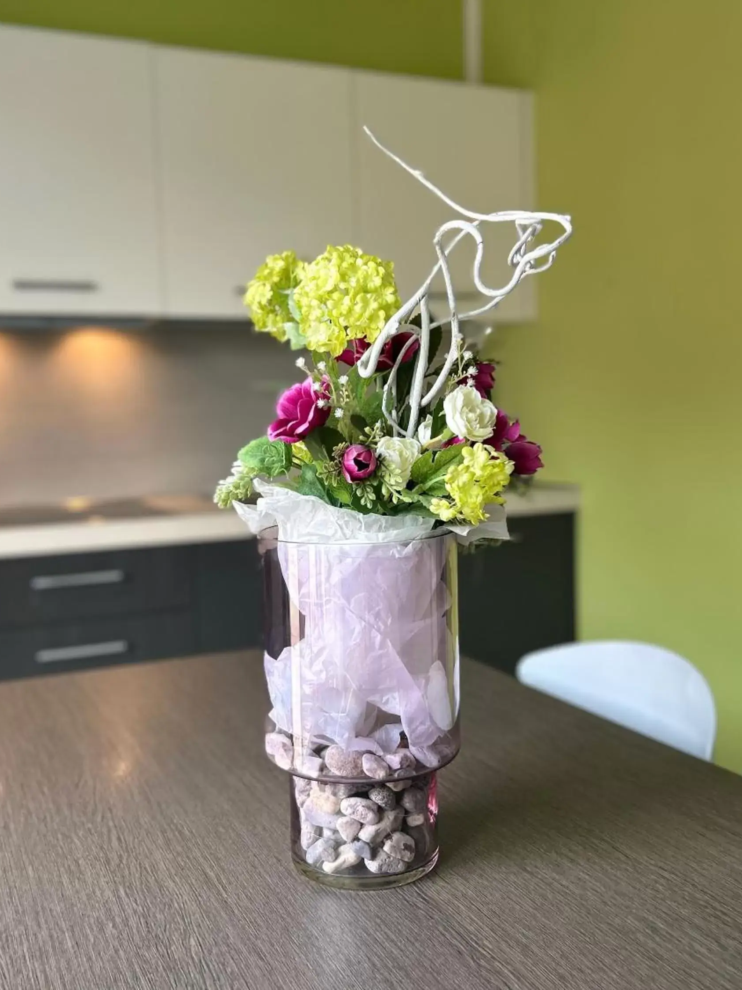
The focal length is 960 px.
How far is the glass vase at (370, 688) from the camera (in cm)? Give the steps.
Opposite edges: (357, 543), (366, 889)
Physical span ≈ 31.8 cm
Apparent span = sqrt((366 - 357)^2 + (889 - 543)^2) = 346 px
Depth = focal length * physical span / apparent span = 960 * 31.8 / 346 = 88.2 cm
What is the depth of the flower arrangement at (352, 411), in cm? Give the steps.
Opposite edges: (233, 462), (543, 462)
Physical span ≈ 28.0 cm
Apparent span = 543 - 233 = 310 px
Depth = focal length * physical span / apparent span = 960 * 28.0 / 310 = 86.7 cm
